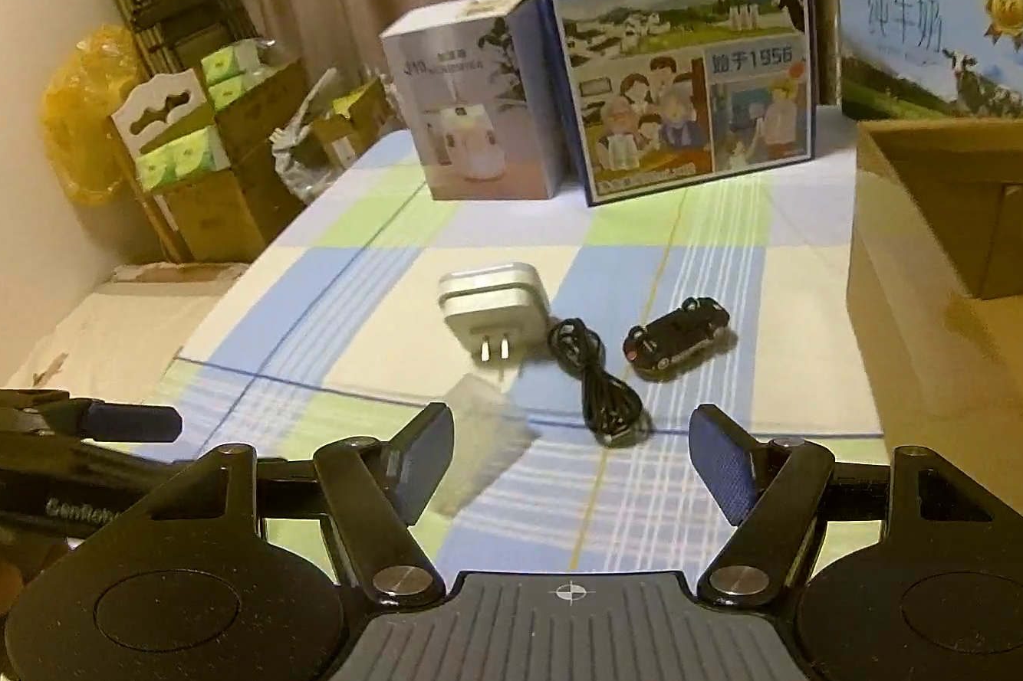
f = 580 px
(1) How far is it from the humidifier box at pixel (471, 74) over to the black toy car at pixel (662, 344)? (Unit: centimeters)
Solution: Going straight from the humidifier box at pixel (471, 74) to the black toy car at pixel (662, 344) covers 28.8 cm.
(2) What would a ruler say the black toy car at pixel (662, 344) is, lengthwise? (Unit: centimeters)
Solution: Taking its longest dimension, the black toy car at pixel (662, 344) measures about 6.5 cm.
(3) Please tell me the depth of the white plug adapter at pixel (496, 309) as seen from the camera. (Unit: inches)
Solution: From the viewpoint of this photo, the white plug adapter at pixel (496, 309) is 13.2 in away.
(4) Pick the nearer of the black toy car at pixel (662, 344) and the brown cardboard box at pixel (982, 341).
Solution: Of the brown cardboard box at pixel (982, 341) and the black toy car at pixel (662, 344), the one nearer the lens is the brown cardboard box.
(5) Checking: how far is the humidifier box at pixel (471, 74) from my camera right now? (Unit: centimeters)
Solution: The humidifier box at pixel (471, 74) appears at a camera distance of 46.7 cm.
